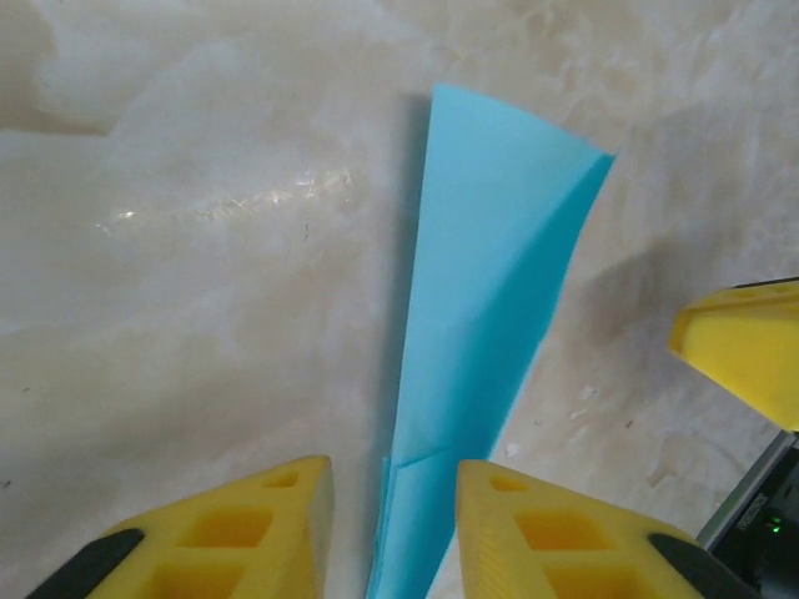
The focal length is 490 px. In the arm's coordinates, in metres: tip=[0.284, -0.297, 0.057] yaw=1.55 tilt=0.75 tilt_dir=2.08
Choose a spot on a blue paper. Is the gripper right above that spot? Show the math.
Blue paper: at (512, 184)
Going straight down, the gripper lands at: (298, 426)
Error right in the image ≈ 0.075 m
Error up in the image ≈ 0.066 m
Image right, in the arm's axes = (cos(yaw), sin(yaw)) = (cos(1.55), sin(1.55)) = (0.021, 1.000)
Image up, in the arm's axes = (-sin(yaw), cos(yaw)) = (-1.000, 0.021)
Move = error right * image right + error up * image up = 0.075 * (0.021, 1.000) + 0.066 * (-1.000, 0.021) = (-0.064, 0.076) m
New position = tip + move = (0.284, -0.297) + (-0.064, 0.076) = (0.220, -0.221) m
Distance to move = sqrt((-0.064)^2 + 0.076^2) = 0.099 m
Lined up (within 0.02 m)? 0.099 >= 0.02, so no
